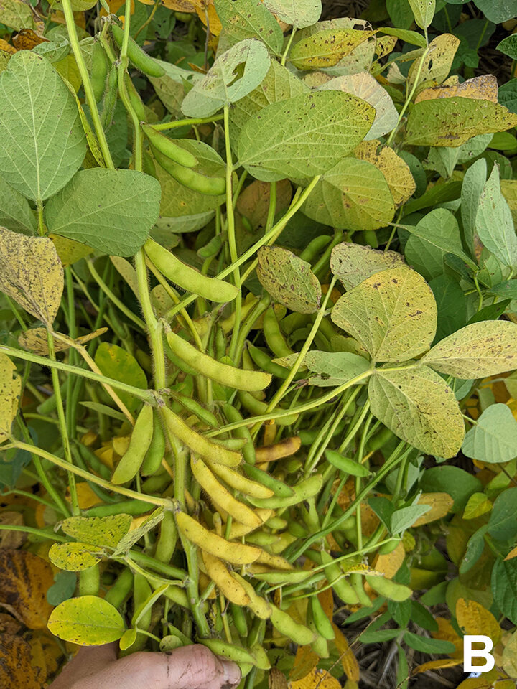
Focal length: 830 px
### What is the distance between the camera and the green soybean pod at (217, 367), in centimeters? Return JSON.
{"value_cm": 41.8}

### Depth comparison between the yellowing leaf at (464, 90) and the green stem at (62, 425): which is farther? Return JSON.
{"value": "yellowing leaf"}

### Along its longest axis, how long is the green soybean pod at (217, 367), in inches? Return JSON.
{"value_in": 2.1}

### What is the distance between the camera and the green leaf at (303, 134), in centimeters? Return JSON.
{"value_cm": 40.5}

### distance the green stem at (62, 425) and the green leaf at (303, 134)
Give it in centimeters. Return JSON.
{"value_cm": 19.6}

